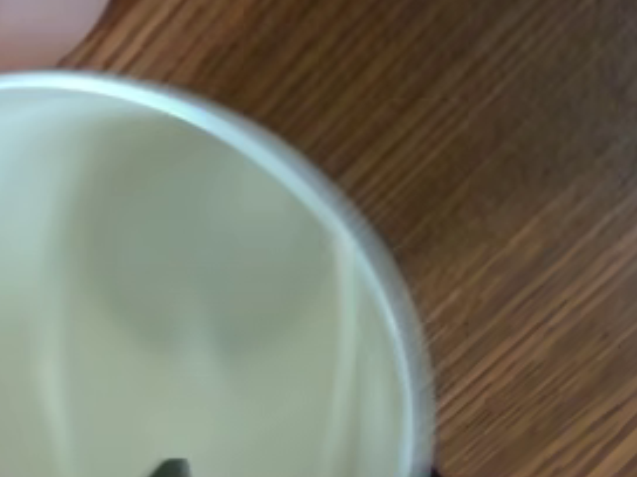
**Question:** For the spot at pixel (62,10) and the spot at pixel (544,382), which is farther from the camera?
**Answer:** The spot at pixel (544,382) is the more distant one.

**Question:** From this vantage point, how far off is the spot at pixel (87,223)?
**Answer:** It's about 15.2 centimeters away.

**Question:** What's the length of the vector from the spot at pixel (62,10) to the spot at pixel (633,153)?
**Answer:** Best guess: 11.4 centimeters.

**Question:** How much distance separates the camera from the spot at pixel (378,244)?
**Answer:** I'd say 16.2 centimeters.

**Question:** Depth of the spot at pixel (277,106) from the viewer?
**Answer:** Its depth is about 15.6 centimeters.

